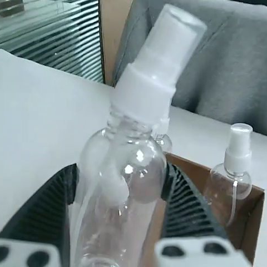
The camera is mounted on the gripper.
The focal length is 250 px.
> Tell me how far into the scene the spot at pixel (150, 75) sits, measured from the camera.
About 8.5 centimeters
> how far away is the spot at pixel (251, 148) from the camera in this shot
About 40.3 centimeters
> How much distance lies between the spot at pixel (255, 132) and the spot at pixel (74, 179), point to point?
About 39.1 centimeters
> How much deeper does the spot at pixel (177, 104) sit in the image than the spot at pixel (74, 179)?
About 37.6 centimeters
